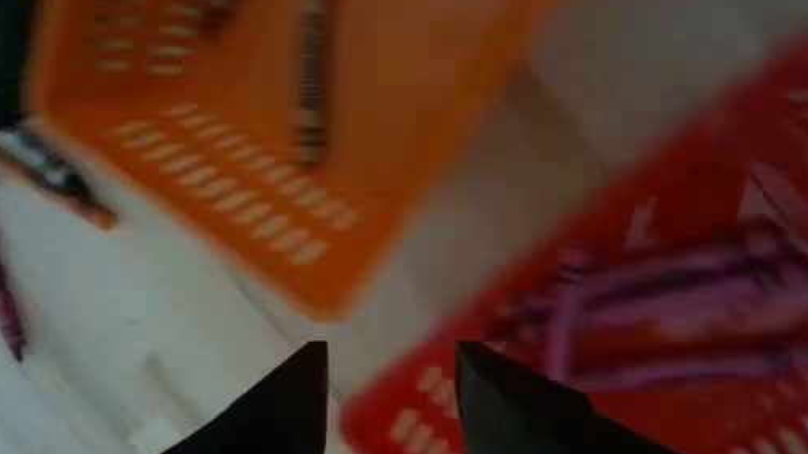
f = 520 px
- Keeping the gripper fixed, does the red basket located at (763, 159) need to slide rightward to come in line with it?
- Nope
- if the gripper stays where it is, does the purple crayon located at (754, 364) have to go left to line up with it?
- Yep
- On the screen, to get to the red basket located at (763, 159), which vertical direction does the purple crayon need to take?
- Up
